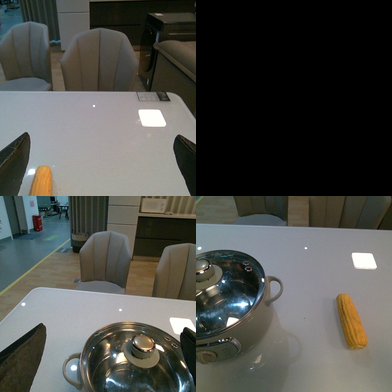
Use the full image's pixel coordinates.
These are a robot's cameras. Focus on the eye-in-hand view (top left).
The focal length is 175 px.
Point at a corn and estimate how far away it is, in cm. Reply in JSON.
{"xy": [40, 186], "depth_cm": 37.8}
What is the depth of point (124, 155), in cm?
52.0
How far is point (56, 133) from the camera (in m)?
0.605
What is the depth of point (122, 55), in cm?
100.4
